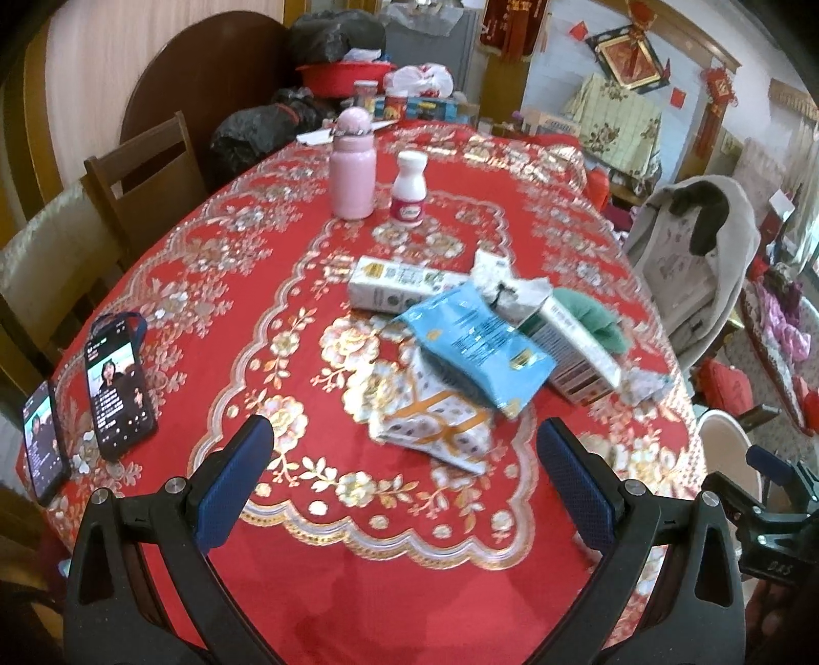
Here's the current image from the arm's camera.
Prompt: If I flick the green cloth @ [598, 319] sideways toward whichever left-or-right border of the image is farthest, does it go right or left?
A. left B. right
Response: A

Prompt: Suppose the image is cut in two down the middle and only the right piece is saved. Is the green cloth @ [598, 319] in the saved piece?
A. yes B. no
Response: A

